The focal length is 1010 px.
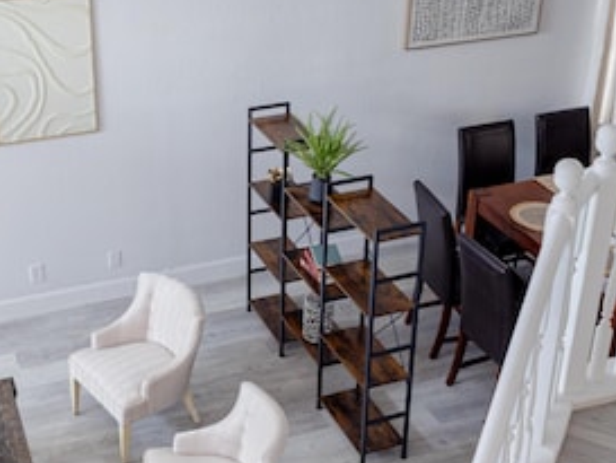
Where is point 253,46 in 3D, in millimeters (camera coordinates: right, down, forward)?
(-330, -1123, 6052)

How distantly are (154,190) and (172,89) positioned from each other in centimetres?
67

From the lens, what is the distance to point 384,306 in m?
4.93

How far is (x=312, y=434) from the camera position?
17.6 feet

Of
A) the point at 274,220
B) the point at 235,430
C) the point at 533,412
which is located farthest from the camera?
the point at 274,220

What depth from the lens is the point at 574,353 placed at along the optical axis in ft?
11.8

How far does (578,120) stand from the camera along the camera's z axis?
6993 millimetres

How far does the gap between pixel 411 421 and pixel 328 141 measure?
1.60 m

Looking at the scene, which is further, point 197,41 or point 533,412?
point 197,41

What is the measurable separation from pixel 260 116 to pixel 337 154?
1.13 meters

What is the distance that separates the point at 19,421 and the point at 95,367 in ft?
1.90

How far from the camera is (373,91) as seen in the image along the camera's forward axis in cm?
652

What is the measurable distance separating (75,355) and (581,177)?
3.08 meters

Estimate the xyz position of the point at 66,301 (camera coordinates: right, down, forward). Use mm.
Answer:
(-1524, 442, 6266)

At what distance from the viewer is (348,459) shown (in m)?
5.21

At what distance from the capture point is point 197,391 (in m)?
5.63

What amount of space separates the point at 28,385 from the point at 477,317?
8.18 ft

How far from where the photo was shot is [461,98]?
6854 millimetres

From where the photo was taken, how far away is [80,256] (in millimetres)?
6213

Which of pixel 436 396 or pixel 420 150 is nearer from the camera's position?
pixel 436 396

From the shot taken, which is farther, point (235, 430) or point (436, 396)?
point (436, 396)

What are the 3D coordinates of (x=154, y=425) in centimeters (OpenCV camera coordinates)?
(-82, 103, 535)

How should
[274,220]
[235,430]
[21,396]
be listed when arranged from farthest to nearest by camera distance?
[274,220]
[21,396]
[235,430]
